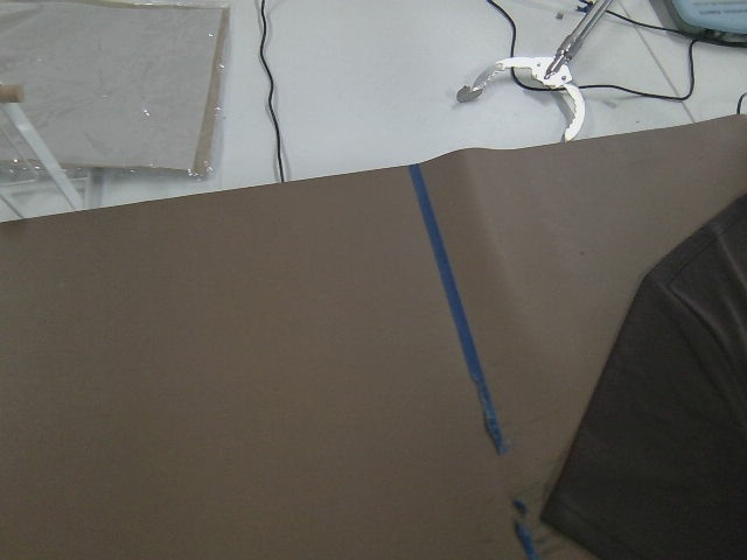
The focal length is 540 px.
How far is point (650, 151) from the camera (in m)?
0.52
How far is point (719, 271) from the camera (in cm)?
46.5
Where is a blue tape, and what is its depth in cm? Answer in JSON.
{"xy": [421, 191], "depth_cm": 47.9}
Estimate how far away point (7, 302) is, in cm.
41.0
